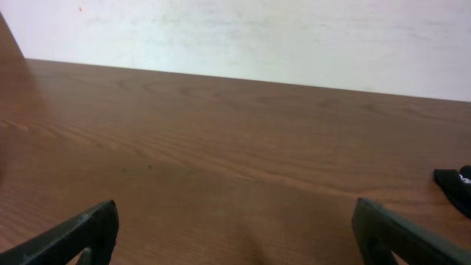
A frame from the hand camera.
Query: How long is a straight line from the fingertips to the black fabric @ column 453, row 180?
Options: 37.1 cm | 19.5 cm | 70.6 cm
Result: 37.1 cm
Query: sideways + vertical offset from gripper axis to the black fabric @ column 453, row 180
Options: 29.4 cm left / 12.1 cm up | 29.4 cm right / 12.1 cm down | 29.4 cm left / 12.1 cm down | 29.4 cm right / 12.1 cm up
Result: 29.4 cm right / 12.1 cm down
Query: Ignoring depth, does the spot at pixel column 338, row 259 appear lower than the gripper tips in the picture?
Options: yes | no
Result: yes
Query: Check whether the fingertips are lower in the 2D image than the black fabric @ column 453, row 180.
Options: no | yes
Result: yes
